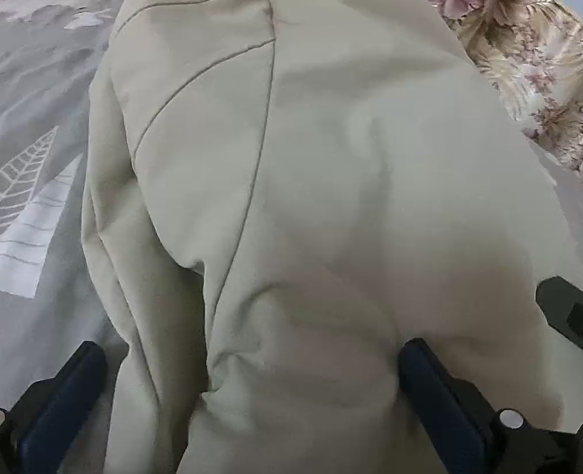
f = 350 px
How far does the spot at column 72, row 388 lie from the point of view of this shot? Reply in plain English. 8 cm or so.
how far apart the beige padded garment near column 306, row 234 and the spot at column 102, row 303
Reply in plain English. Just about 8 cm.
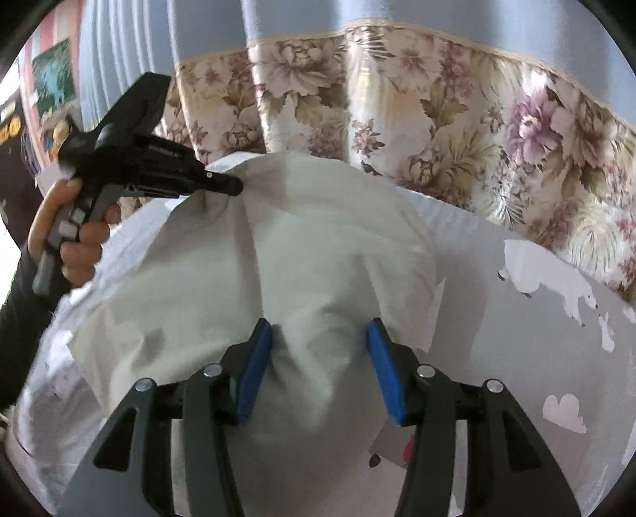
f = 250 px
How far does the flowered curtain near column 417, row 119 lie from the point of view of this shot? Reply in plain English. 29 cm or so.
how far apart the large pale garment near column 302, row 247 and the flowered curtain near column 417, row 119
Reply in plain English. Just about 28 cm.
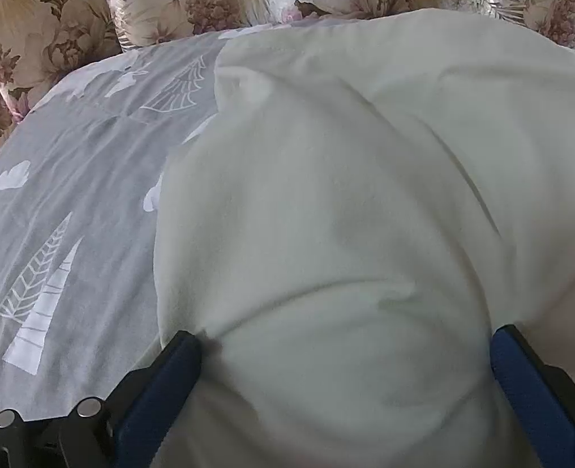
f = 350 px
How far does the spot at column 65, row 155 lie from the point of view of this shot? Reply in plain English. 24 cm or so.
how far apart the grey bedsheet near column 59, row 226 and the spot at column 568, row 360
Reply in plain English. Just about 26 cm.
